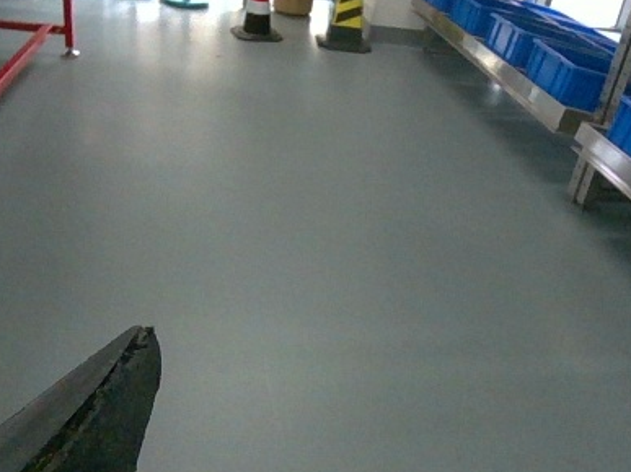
Find the distance between the spot at (563,78) and the camera. [feet] Number only.
7.8
I'd like to know the distance between the spot at (592,93) and the spot at (62,423). [feet] Number only.
8.5
Which is more close to camera, the spot at (100,459) or the spot at (592,93)?
spot at (100,459)
